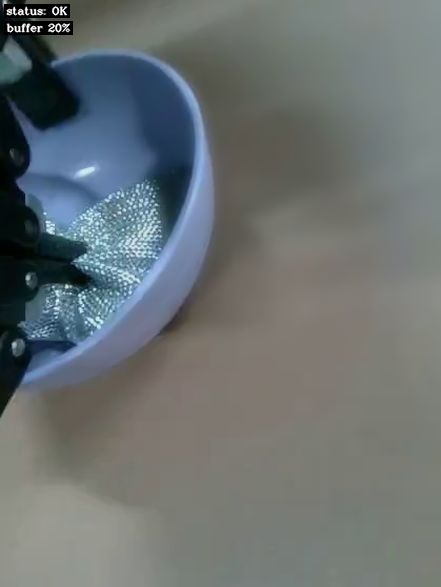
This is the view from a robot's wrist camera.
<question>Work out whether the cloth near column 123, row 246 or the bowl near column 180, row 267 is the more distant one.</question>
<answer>cloth</answer>
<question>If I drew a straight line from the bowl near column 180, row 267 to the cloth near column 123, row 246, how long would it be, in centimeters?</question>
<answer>5.1</answer>
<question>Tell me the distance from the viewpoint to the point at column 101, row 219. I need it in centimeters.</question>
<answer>18.4</answer>
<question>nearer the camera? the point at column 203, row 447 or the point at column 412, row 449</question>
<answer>point at column 412, row 449</answer>
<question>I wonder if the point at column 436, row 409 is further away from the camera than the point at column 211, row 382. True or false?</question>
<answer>False.</answer>
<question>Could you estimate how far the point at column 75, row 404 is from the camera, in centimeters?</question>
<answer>18.1</answer>
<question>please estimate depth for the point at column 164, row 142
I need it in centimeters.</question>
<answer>17.8</answer>
